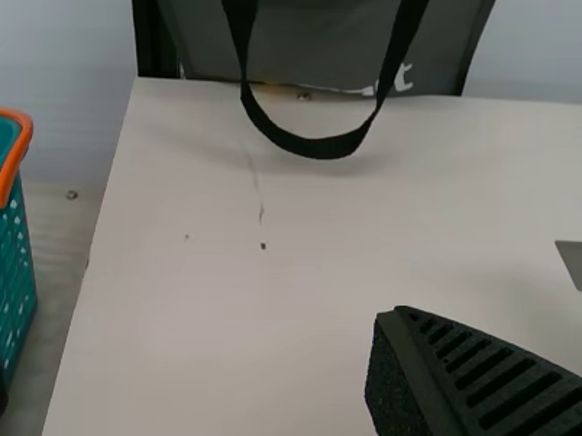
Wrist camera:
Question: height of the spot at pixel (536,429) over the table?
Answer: around 23.5 cm

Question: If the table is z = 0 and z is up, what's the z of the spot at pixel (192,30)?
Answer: around 6.9 cm

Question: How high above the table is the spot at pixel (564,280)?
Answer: around 0.0 cm

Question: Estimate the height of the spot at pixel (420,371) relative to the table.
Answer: around 22.6 cm

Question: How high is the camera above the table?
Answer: around 31.1 cm

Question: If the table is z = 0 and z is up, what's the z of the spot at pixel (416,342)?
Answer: around 22.4 cm

